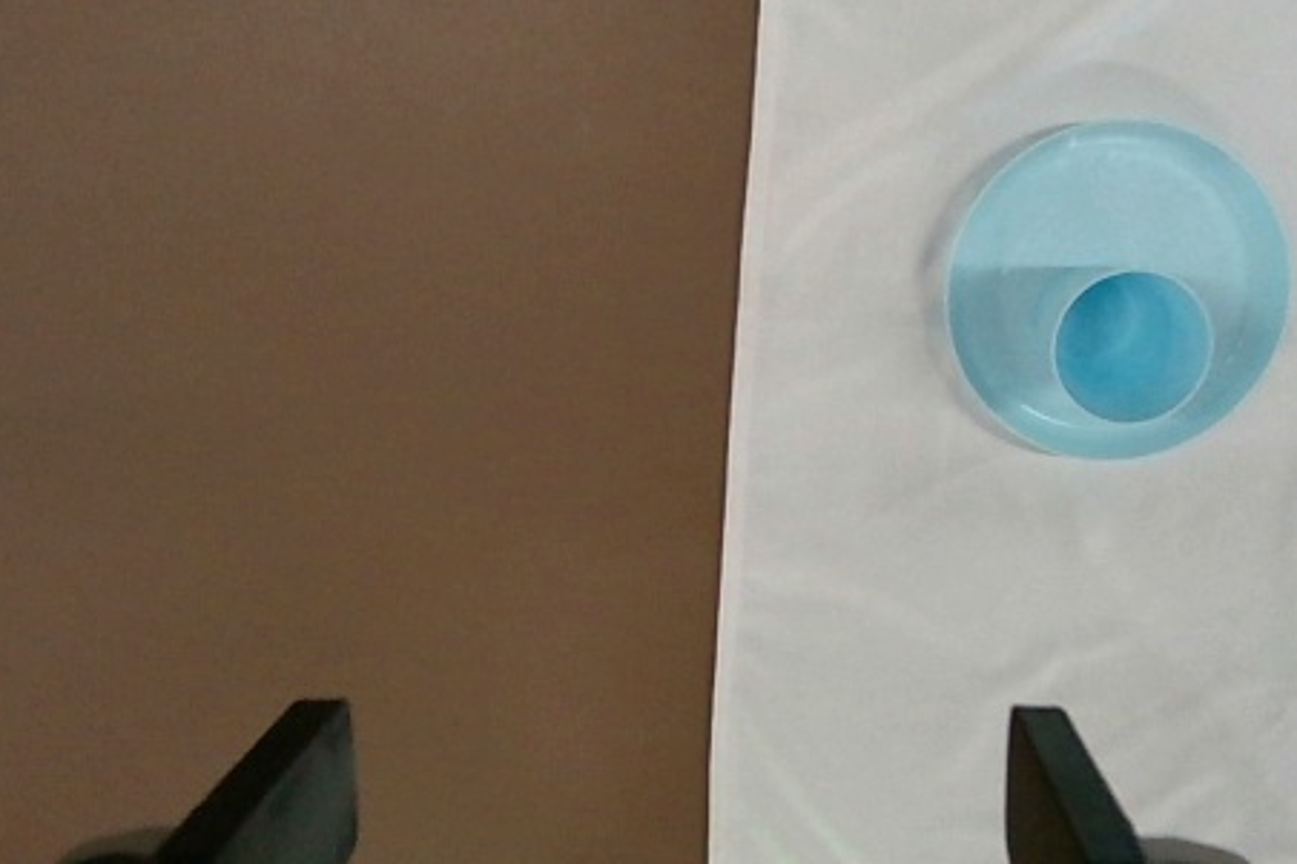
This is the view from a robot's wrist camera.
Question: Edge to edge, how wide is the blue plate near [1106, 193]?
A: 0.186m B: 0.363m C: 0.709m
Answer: A

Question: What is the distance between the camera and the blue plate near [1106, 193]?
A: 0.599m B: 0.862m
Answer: A

